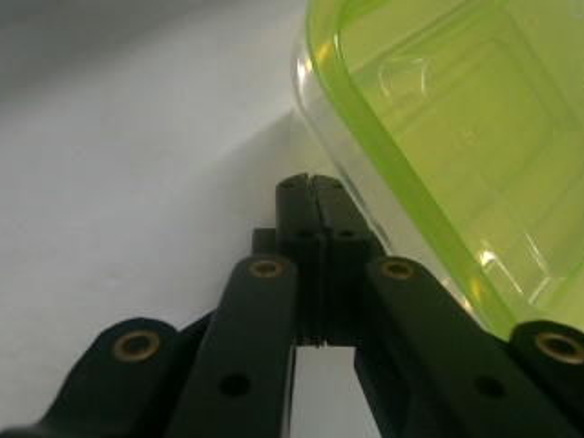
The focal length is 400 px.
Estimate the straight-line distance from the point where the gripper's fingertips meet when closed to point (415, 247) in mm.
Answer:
34

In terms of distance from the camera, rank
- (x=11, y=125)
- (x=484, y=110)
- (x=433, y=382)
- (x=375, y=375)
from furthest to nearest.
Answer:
(x=484, y=110) > (x=11, y=125) > (x=375, y=375) > (x=433, y=382)

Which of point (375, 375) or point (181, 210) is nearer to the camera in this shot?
point (375, 375)

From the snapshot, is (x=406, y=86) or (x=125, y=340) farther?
(x=406, y=86)

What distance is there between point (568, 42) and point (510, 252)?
0.354 ft

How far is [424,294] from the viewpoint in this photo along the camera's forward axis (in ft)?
0.23

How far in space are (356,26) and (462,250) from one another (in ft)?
0.27

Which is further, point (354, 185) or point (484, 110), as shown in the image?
point (484, 110)

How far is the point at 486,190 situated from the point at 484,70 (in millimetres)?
50

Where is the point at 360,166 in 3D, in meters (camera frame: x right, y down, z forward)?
(0.020, -0.015, 0.118)

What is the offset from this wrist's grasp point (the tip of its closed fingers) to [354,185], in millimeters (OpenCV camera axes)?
(11, -12, 4)

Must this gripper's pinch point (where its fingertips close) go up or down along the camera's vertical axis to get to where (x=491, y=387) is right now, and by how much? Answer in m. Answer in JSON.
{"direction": "down", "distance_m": 0.020}

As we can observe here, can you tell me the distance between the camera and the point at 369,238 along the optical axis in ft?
0.27

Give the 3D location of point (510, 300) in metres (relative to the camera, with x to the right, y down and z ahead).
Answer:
(0.077, 0.029, 0.141)

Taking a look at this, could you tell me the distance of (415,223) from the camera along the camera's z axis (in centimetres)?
12.1

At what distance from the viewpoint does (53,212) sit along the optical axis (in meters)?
0.10

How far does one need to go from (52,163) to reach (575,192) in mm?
192

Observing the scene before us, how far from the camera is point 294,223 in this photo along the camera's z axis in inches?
3.41

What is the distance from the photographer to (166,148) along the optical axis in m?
0.11

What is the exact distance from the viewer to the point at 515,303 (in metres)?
0.14

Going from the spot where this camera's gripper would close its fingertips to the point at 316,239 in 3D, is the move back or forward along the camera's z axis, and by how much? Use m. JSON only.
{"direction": "back", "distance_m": 0.030}

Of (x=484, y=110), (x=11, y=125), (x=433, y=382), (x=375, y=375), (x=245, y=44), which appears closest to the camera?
(x=433, y=382)

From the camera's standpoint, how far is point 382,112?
0.421 ft

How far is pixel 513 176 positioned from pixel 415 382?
123mm

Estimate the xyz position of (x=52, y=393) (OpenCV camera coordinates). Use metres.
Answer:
(-0.056, 0.041, 0.091)

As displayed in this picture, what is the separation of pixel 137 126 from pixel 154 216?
26 mm

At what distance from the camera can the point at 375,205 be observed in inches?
4.68
